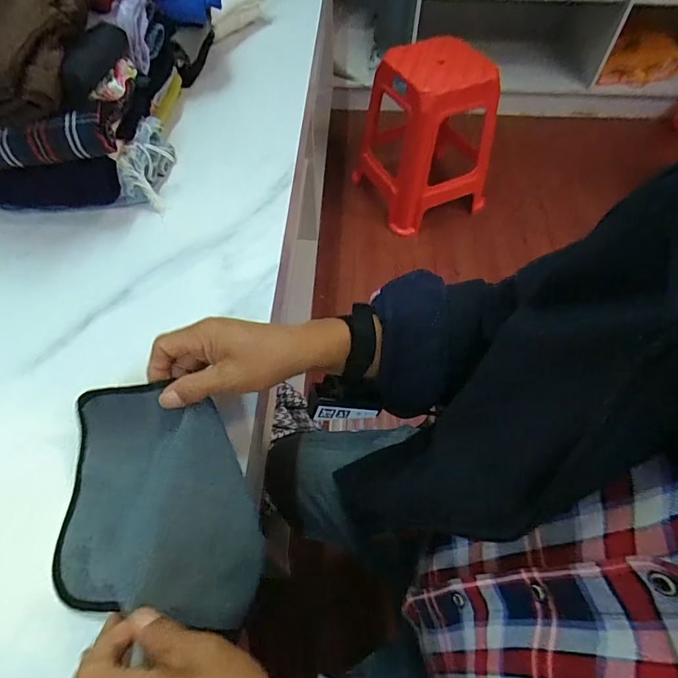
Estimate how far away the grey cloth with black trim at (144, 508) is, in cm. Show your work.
Opposite edges: (159, 382), (161, 613)
Physical size ≈ 19.8 cm
Size in the image = √((161 − 159)² + (613 − 382)²) = 231 px
Focal length ≈ 430 px
Depth = focal length × physical size ÷ size in the image = 430 × 19.8 ÷ 231 = 36.9 cm
